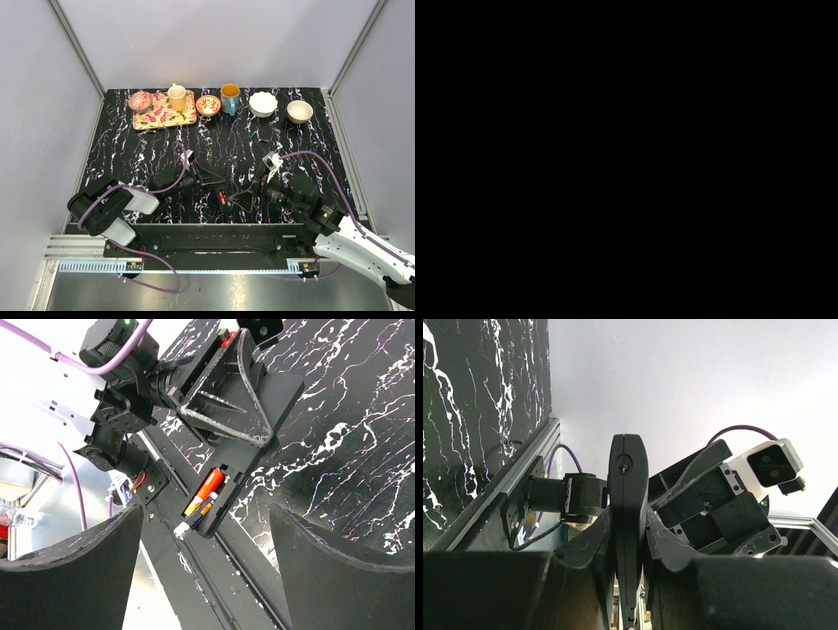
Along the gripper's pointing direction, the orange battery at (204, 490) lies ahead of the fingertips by 39 millimeters.
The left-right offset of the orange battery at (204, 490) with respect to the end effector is 2 millimeters to the left.
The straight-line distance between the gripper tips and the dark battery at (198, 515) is 40 millimeters.
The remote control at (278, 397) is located 115 millimeters from the end effector's fingertips.
